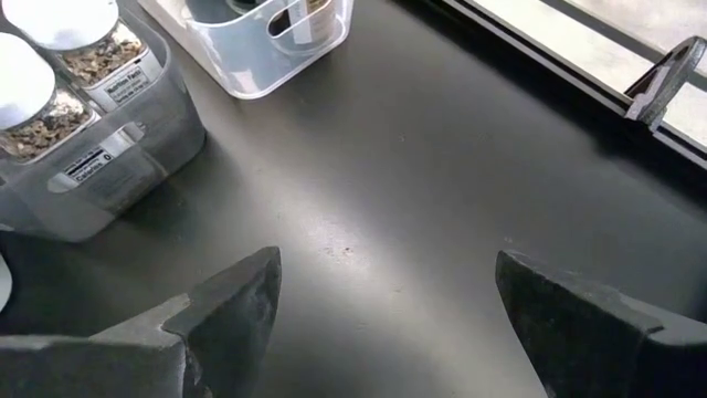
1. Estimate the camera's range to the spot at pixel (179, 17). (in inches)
roughly 9.6 in
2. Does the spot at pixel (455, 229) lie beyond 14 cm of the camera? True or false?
true
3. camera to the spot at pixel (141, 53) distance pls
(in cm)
roughly 20.2 cm
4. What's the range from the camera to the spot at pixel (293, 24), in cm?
roughly 25.5 cm
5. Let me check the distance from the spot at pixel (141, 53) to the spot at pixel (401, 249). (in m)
roughly 0.198 m
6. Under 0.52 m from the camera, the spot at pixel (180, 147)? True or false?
true
